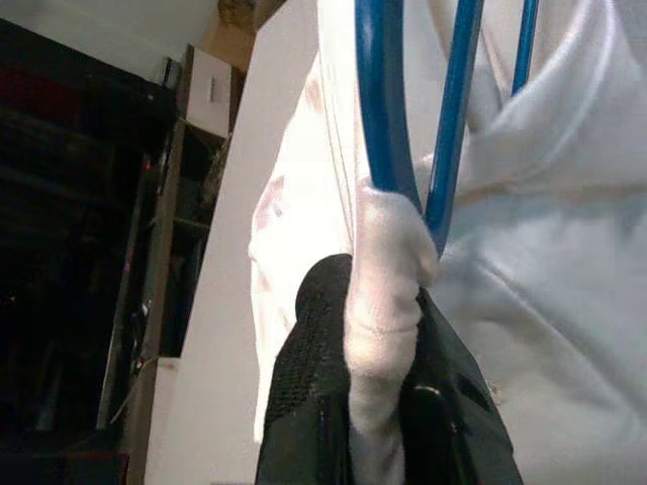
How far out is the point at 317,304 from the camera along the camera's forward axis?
72mm

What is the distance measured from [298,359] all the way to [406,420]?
18 millimetres

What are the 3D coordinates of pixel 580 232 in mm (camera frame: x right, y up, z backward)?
(100, 3, -162)

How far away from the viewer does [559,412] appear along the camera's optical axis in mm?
160

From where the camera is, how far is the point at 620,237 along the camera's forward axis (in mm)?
156

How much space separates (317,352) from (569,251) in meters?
0.140

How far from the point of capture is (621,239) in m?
0.156

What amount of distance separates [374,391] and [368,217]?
24 millimetres

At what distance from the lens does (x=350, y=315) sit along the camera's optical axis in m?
0.061

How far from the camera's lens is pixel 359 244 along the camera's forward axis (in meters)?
0.060

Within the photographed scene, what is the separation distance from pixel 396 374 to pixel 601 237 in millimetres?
142

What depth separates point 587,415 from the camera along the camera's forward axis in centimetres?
15.3

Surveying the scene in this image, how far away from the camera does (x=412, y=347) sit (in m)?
0.059

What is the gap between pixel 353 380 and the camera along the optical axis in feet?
0.190

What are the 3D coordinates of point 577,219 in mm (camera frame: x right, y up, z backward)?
(99, 8, -162)

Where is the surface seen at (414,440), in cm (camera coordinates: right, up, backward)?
(1.3, -2.9, -5.9)
